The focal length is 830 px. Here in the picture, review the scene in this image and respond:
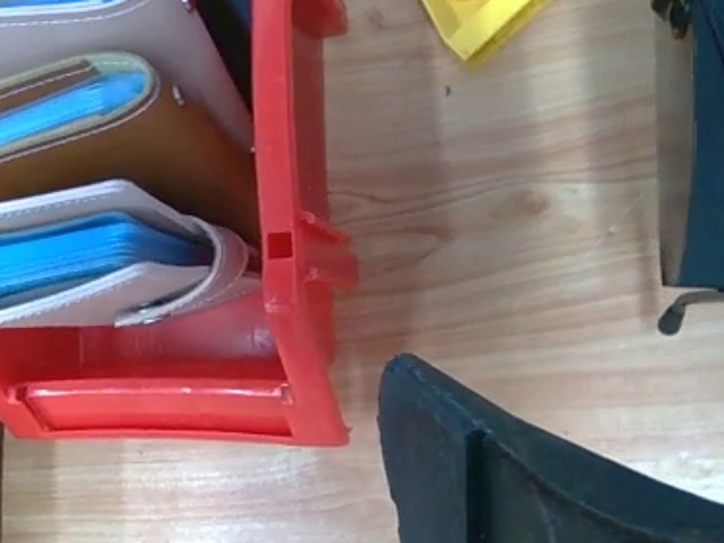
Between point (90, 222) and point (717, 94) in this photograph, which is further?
point (90, 222)

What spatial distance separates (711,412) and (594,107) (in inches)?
3.87

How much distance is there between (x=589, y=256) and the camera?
0.279 meters

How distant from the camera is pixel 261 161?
0.220 meters

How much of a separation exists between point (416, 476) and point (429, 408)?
14mm

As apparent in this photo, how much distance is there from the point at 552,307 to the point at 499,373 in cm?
2.6

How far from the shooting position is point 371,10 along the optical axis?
0.985 ft

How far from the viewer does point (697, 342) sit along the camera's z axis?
27.1 cm

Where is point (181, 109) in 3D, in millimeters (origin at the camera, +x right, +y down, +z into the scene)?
(-48, -43, 216)

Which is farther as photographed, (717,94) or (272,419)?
(272,419)

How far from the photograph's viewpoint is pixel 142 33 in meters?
0.211

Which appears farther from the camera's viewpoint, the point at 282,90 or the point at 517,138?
the point at 517,138

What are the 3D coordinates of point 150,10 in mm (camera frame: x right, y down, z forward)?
(-54, -67, 207)

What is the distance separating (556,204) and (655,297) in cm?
4.0

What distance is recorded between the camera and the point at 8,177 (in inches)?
8.46

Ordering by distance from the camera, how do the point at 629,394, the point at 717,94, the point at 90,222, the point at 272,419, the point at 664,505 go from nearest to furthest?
the point at 664,505 < the point at 717,94 < the point at 90,222 < the point at 272,419 < the point at 629,394

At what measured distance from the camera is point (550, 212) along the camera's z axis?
283 mm

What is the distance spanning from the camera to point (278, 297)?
215mm

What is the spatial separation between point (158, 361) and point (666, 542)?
0.246m

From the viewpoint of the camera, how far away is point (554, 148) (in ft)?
0.931

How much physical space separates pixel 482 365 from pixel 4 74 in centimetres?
17.4

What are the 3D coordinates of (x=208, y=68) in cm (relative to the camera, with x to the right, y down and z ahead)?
(-4.3, -5.7, 22.9)

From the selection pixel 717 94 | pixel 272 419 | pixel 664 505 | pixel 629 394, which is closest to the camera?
pixel 664 505
